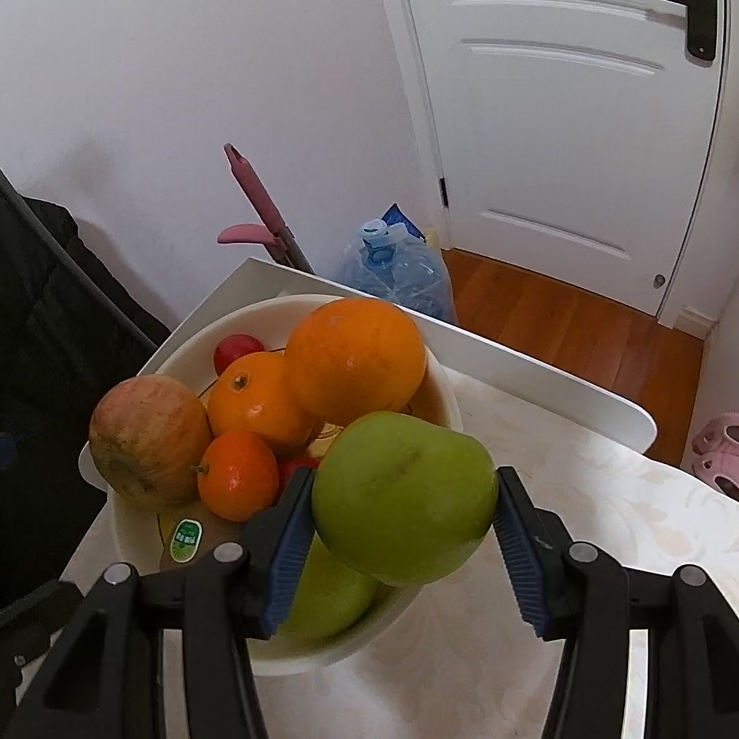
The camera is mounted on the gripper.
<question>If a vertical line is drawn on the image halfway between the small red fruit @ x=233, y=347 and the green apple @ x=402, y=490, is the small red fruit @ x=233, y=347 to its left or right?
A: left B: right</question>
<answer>A: left</answer>
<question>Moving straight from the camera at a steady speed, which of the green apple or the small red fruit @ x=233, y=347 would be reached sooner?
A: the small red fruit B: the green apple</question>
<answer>B: the green apple</answer>
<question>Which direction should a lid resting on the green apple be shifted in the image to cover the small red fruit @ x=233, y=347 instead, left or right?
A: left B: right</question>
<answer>A: left</answer>
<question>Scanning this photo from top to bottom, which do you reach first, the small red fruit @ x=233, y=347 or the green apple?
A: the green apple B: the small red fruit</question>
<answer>B: the small red fruit</answer>
